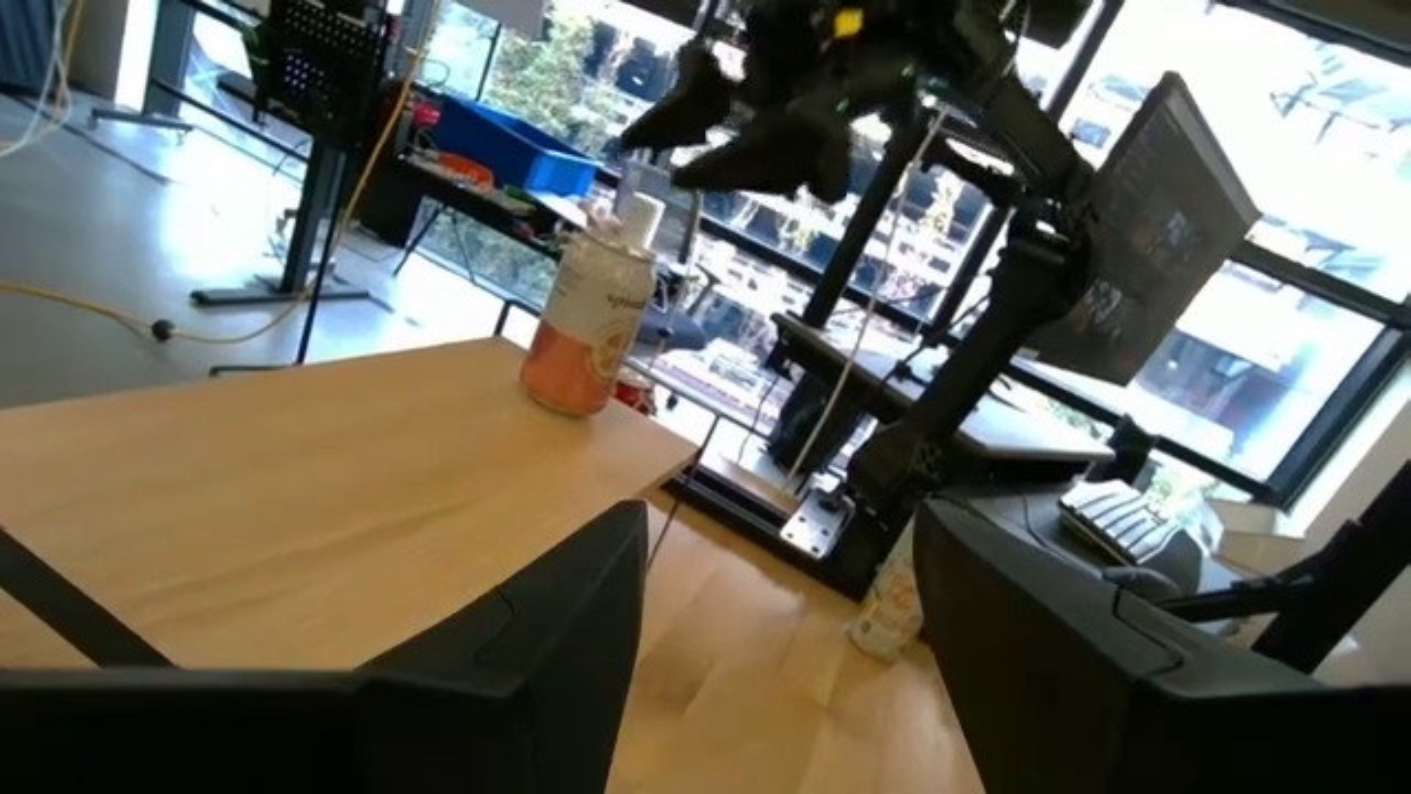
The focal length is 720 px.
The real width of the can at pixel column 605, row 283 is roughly 6.4 cm.
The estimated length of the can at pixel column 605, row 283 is 12.1 cm.
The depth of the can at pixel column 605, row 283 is 46.4 cm.
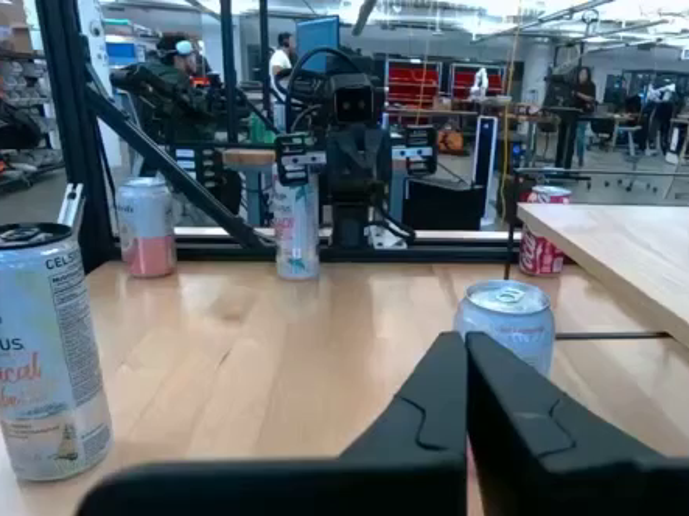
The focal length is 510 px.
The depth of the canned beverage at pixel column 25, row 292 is 27.3 cm.
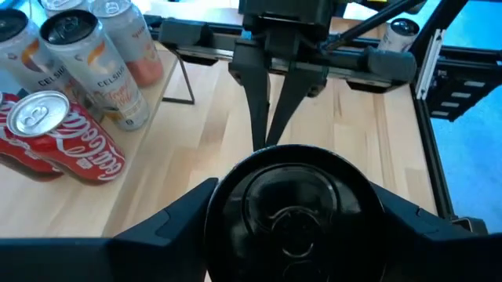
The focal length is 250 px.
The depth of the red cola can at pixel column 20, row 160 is 27.8 cm.
